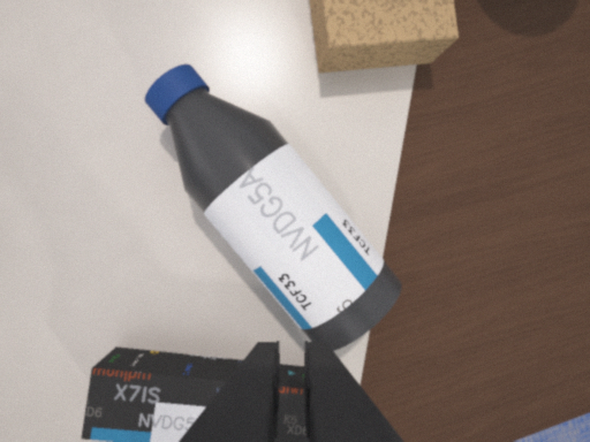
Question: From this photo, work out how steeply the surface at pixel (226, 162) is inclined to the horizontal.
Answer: 8°.

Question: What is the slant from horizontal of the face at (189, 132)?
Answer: 36°.

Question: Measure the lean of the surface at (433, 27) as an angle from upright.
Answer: 90°.

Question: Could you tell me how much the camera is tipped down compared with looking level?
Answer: 84°.

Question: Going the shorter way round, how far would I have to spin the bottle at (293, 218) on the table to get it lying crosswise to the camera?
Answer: 50°.

